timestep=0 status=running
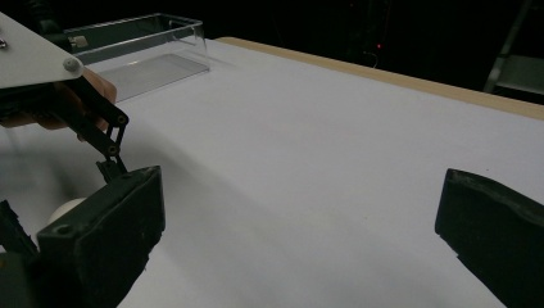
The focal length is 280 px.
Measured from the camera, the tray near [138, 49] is 37.7 centimetres away.
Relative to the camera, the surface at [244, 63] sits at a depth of 49.5 centimetres.
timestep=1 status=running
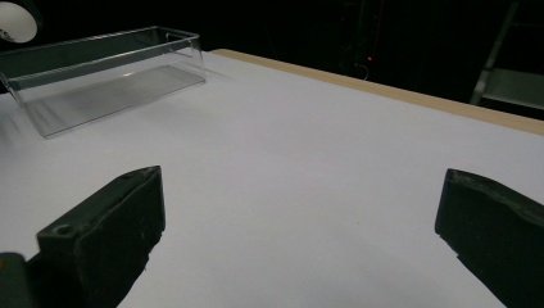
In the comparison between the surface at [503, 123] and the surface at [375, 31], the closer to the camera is the surface at [503, 123].
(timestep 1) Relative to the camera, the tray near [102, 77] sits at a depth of 37.0 centimetres.
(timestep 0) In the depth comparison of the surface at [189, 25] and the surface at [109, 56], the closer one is the surface at [109, 56].
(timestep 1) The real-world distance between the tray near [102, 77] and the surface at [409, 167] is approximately 39.1 centimetres.
